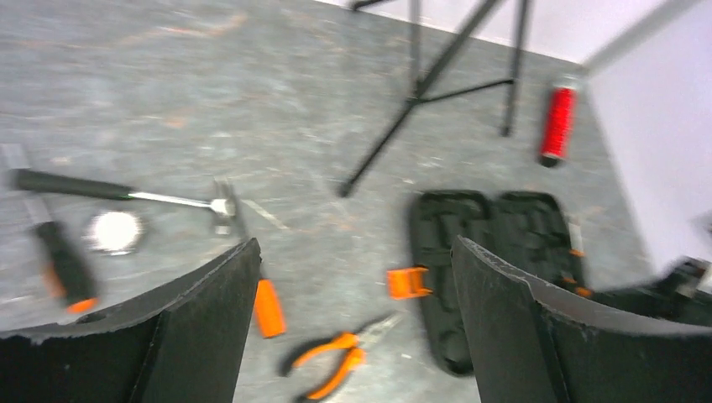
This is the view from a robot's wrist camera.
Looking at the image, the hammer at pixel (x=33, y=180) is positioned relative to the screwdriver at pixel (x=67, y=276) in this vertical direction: up.
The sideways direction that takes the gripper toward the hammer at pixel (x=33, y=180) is left.
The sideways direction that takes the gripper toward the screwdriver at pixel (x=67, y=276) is left.
